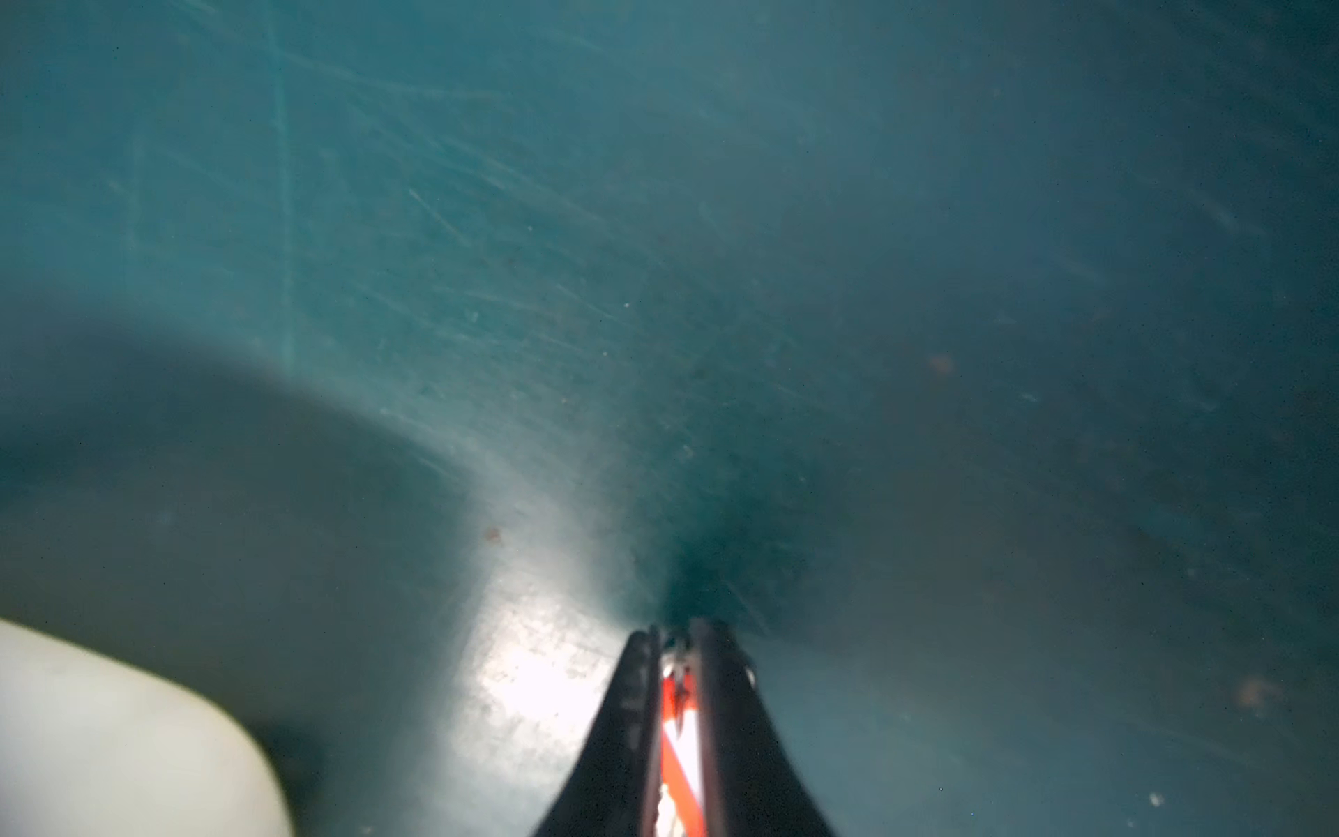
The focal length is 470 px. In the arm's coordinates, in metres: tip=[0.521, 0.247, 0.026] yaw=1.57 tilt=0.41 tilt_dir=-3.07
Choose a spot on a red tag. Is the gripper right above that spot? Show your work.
Red tag: at (678, 723)
Spot straight below the gripper: (689, 663)
Offset right in the image ≈ -0.003 m
Offset up in the image ≈ -0.007 m
Image right, in the arm's axes = (cos(yaw), sin(yaw)) = (cos(1.57), sin(1.57)) = (0.001, 1.000)
Image up, in the arm's axes = (-sin(yaw), cos(yaw)) = (-1.000, 0.001)
Move = offset right × image right + offset up × image up = -0.003 × (0.001, 1.000) + (-0.007) × (-1.000, 0.001) = (0.007, -0.003) m
New position = tip + move = (0.521, 0.247) + (0.007, -0.003) = (0.528, 0.244) m
Length of the move = √(0.007² + (-0.003)²) = 0.008 m
Lined up (within 0.02 m)? 0.008 < 0.02, so yes
